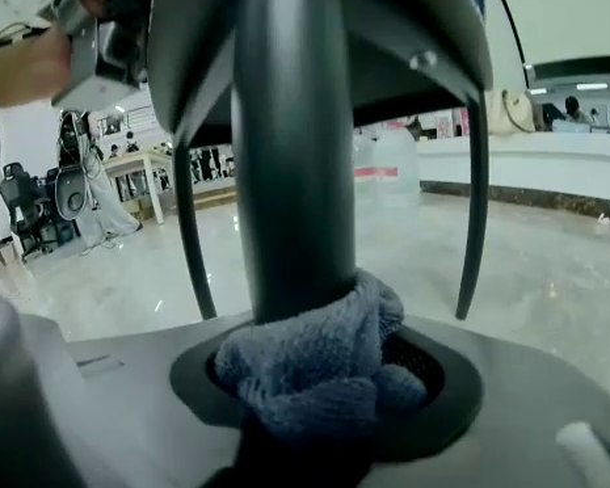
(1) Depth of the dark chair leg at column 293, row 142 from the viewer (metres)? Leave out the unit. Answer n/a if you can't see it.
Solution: 0.07
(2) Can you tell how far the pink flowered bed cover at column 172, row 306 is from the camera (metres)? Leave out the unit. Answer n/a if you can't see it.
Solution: n/a
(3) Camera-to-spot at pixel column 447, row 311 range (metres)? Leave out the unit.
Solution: 0.34
